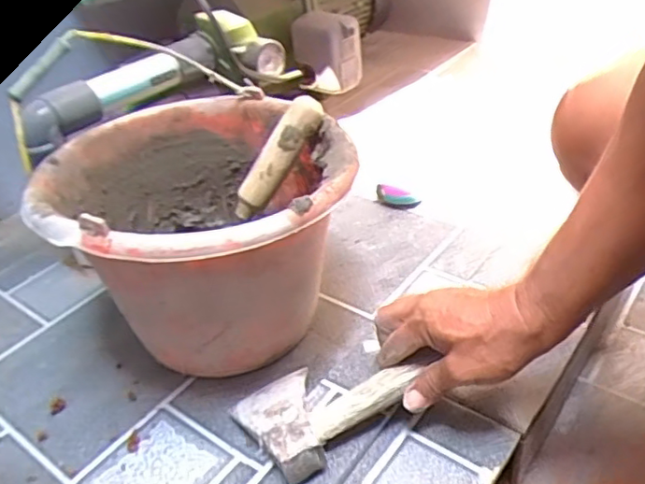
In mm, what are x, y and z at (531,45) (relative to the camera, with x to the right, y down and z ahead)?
(381, -359, 1100)

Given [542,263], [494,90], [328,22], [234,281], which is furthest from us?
[494,90]

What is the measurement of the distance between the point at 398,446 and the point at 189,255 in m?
0.237

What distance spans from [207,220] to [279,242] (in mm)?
266

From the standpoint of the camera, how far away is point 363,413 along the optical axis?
49.0cm

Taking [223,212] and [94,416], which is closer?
[94,416]

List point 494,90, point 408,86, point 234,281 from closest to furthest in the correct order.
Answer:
1. point 234,281
2. point 408,86
3. point 494,90

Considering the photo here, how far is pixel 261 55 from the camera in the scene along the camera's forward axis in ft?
2.565

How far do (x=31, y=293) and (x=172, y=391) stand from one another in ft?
0.904

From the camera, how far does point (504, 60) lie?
3.562 feet

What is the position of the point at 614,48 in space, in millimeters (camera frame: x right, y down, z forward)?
(558, -371, 1153)

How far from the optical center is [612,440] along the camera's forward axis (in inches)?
22.72

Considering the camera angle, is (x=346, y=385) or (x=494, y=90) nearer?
(x=346, y=385)

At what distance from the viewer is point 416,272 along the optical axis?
0.688 meters

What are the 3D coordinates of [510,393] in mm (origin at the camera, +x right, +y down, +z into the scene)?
(170, 137, 546)

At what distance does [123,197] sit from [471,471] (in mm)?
436

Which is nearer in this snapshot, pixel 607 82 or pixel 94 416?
pixel 607 82

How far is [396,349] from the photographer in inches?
19.63

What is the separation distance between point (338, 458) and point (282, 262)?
0.166 m

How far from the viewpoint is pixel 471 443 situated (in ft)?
1.640

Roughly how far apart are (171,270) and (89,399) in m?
0.218

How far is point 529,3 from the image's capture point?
1.063 meters

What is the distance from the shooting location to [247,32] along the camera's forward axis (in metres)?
0.783
